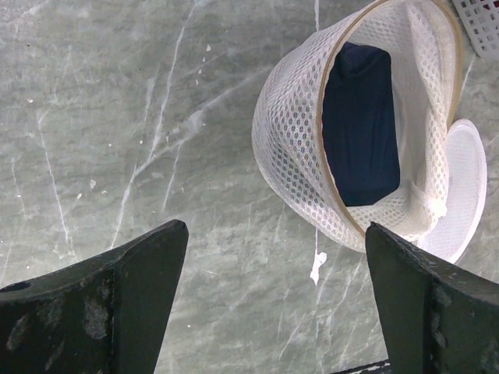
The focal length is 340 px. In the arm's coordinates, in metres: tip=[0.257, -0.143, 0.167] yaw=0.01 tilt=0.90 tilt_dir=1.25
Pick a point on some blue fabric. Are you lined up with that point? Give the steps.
Blue fabric: pixel (359, 135)
Going straight down, the gripper lands at: (214, 199)
Offset right in the image: about 0.117 m
Offset up in the image: about 0.057 m
Image right, in the arm's axes = (cos(yaw), sin(yaw)) = (cos(0.01), sin(0.01)) = (1.000, 0.010)
Image up, in the arm's axes = (-sin(yaw), cos(yaw)) = (-0.010, 1.000)
Move = offset right * image right + offset up * image up = 0.117 * (1.000, 0.010) + 0.057 * (-0.010, 1.000) = (0.116, 0.058) m
Goal = tip + move = (0.257, -0.143) + (0.116, 0.058) = (0.373, -0.085) m
Distance to move = sqrt(0.116^2 + 0.058^2) = 0.130 m
Lined up (within 0.02 m)? 0.130 >= 0.02, so no
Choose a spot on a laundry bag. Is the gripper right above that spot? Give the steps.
Laundry bag: pixel (409, 27)
Going straight down, the gripper lands at: (214, 199)
Offset right in the image: about 0.103 m
Offset up in the image: about 0.118 m
Image right, in the arm's axes = (cos(yaw), sin(yaw)) = (cos(0.01), sin(0.01)) = (1.000, 0.010)
Image up, in the arm's axes = (-sin(yaw), cos(yaw)) = (-0.010, 1.000)
Move = offset right * image right + offset up * image up = 0.103 * (1.000, 0.010) + 0.118 * (-0.010, 1.000) = (0.102, 0.119) m
Goal = tip + move = (0.257, -0.143) + (0.102, 0.119) = (0.359, -0.024) m
Distance to move = sqrt(0.102^2 + 0.119^2) = 0.157 m
Lined up (within 0.02 m)? 0.157 >= 0.02, so no
